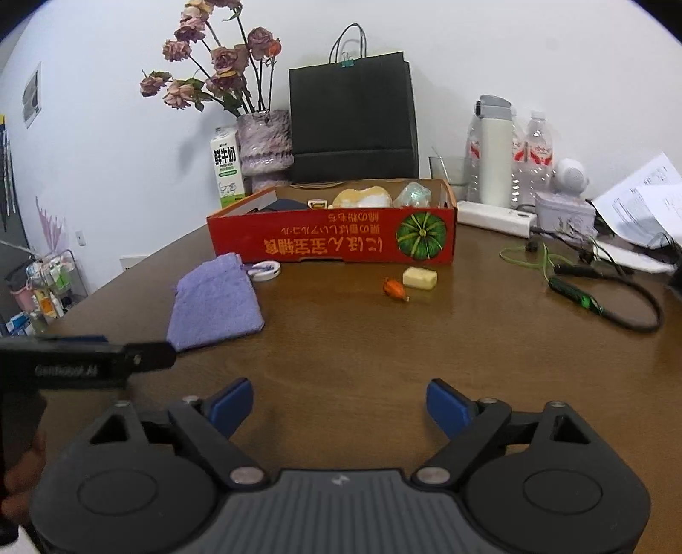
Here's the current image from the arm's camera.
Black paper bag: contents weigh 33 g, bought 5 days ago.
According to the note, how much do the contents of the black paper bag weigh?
33 g
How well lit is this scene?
The scene is evenly and fairly brightly lit, with no harsh shadows across the table.
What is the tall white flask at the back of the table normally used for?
It is normally used for carrying drinks and keeping them hot or cold.
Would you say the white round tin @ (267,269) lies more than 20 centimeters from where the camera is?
yes
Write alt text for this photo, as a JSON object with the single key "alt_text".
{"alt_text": "A brown table seen from above a dark gripper with blue-tipped fingers, with a red box, a folded purple cloth, a black paper bag and a vase of flowers."}
